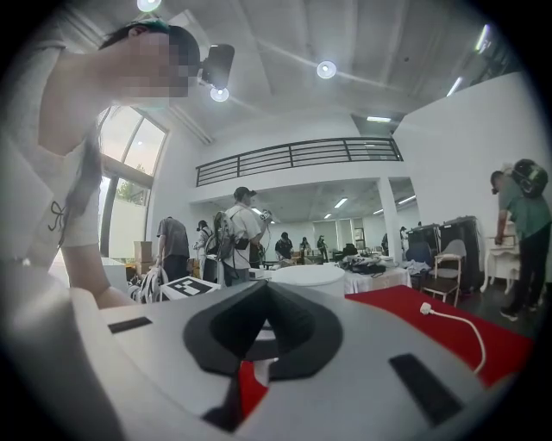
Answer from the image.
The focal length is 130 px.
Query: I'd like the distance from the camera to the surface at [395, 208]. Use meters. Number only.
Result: 2.55
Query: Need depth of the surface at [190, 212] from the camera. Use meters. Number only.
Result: 3.31
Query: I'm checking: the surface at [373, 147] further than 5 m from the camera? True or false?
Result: false
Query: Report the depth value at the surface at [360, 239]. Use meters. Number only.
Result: 4.89
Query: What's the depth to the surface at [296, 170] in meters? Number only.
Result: 3.06
